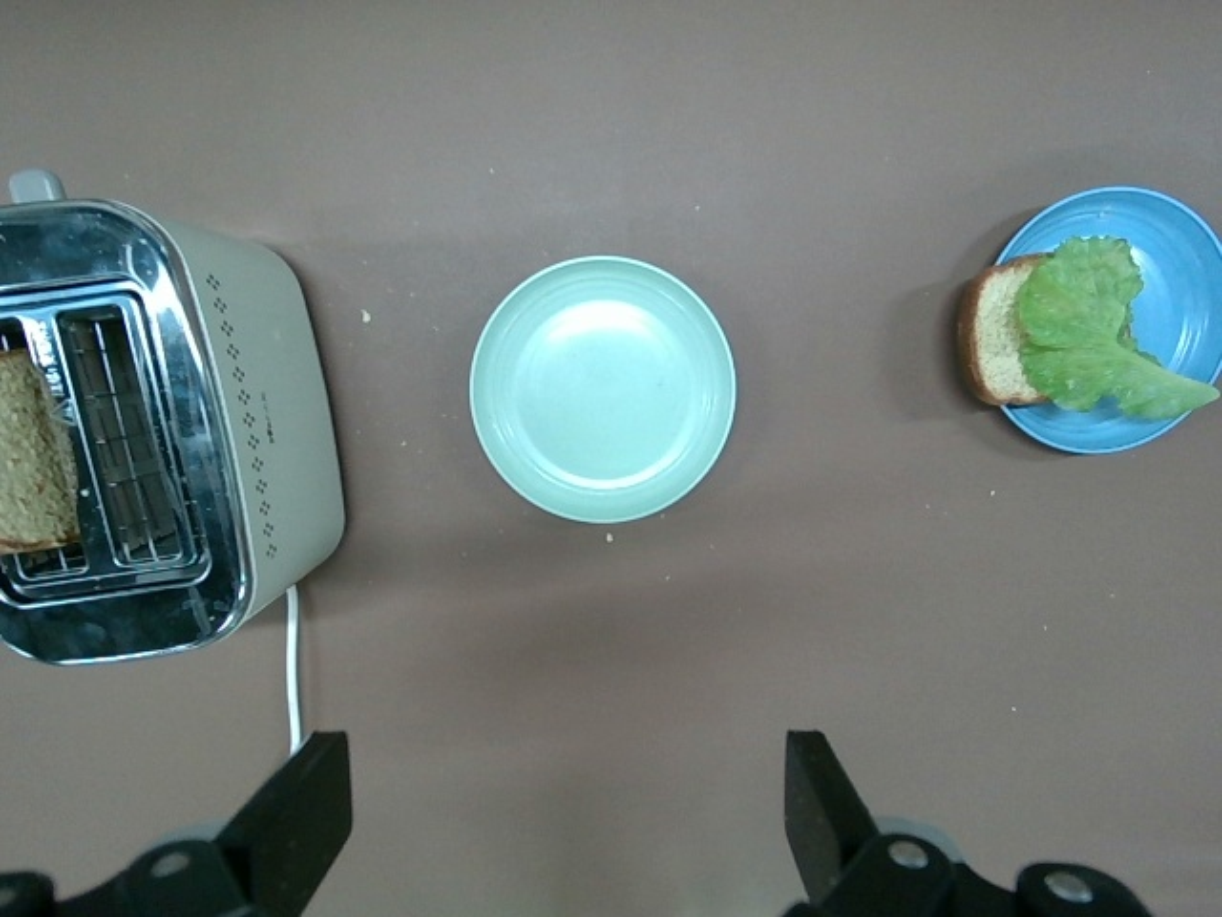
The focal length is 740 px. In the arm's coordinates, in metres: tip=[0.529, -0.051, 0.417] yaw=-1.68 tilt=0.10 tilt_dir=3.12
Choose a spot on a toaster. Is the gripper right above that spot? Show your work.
Toaster: pixel (167, 335)
Where the gripper would land: (598, 445)
Error right in the image ≈ -0.222 m
Error up in the image ≈ 0.091 m
Image right, in the arm's axes = (cos(yaw), sin(yaw)) = (cos(-1.68), sin(-1.68)) = (-0.109, -0.994)
Image up, in the arm's axes = (-sin(yaw), cos(yaw)) = (0.994, -0.109)
Move = error right × image right + error up × image up = -0.222 × (-0.109, -0.994) + 0.091 × (0.994, -0.109) = (0.115, 0.211) m
Target = tip + move = (0.529, -0.051) + (0.115, 0.211) = (0.644, 0.160) m
Distance to move = √(0.115² + 0.211²) = 0.240 m
Lined up (within 0.02 m)? 0.240 ≥ 0.02, so no
